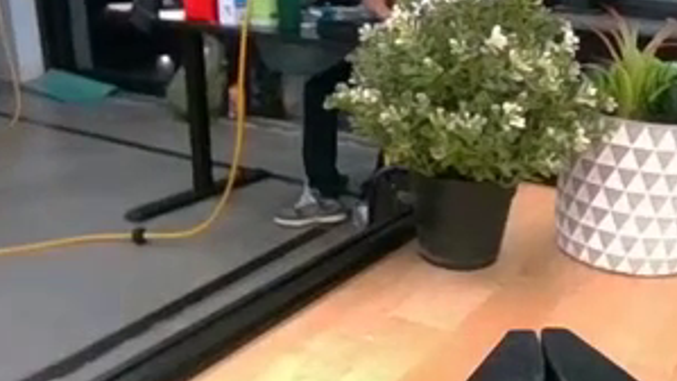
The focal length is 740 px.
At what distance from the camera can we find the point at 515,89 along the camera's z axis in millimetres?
471

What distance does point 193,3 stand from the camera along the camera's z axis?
248.1 cm

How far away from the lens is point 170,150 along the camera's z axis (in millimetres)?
3778

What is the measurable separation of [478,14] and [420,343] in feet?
0.72

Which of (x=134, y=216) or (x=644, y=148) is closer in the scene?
(x=644, y=148)

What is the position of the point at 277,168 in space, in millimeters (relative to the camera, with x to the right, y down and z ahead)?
(-268, -95, 3510)

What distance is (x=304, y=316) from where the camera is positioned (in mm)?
488

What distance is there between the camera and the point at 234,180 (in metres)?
3.20

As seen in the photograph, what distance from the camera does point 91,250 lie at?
8.706ft

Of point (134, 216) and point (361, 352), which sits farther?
point (134, 216)

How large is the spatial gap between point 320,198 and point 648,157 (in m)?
2.48

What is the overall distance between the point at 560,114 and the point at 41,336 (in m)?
1.93

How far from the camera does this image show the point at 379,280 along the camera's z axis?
0.54m

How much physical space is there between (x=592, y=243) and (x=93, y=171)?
126.97 inches

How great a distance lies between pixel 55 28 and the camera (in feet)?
15.43

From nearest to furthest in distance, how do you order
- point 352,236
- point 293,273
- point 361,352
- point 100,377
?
point 100,377
point 361,352
point 293,273
point 352,236

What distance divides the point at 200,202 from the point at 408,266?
2.63 m

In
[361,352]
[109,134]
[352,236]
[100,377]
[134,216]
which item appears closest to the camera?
[100,377]

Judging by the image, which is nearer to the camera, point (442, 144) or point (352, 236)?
point (442, 144)

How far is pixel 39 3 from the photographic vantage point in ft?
15.12

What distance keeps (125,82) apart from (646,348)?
4453mm

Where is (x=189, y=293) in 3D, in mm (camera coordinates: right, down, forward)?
(-451, 322, 2350)

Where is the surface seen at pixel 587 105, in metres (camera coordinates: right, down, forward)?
(0.174, -0.060, 0.497)
